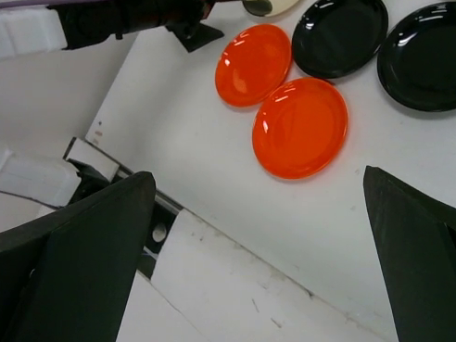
> Which horizontal direction does the black plate at [443, 57] take toward the orange plate at [301, 122] in this image, right or left?
Left.
> vertically in the picture, does the orange plate at [301, 122] go down or up to reach the black plate at [443, 57]?
Up.
> Looking at this image, if the gripper moves 0.1 m forward, will the fingertips travel beyond the orange plate at [301, 122]?
No.
> In the direction the gripper is pointing, would moving 0.2 m take the fingertips beyond the black plate at [443, 57]?
No.
